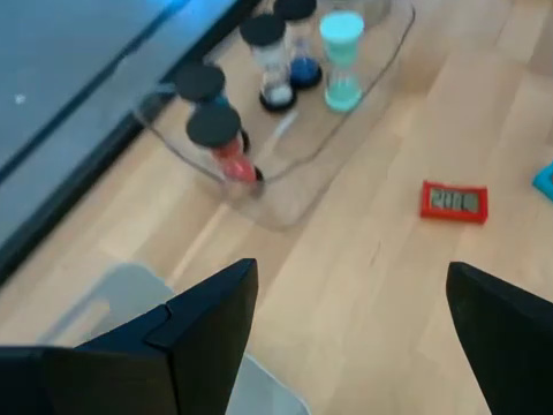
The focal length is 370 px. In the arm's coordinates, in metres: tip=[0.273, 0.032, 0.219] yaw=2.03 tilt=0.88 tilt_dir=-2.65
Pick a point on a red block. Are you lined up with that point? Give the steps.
Red block: pixel (454, 201)
Spot straight below the gripper: (338, 375)
Error right in the picture ≈ 0.118 m
Error up in the picture ≈ 0.156 m
Picture right, in the arm's axes = (cos(yaw), sin(yaw)) = (cos(2.03), sin(2.03)) = (-0.443, 0.896)
Picture up, in the arm's axes = (-sin(yaw), cos(yaw)) = (-0.896, -0.443)
Move = error right * picture right + error up * picture up = 0.118 * (-0.443, 0.896) + 0.156 * (-0.896, -0.443) = (-0.192, 0.037) m
New position = tip + move = (0.273, 0.032) + (-0.192, 0.037) = (0.081, 0.069) m
Length of the move = sqrt((-0.192)^2 + 0.037^2) = 0.196 m
Lined up (within 0.02 m)? 0.196 >= 0.02, so no
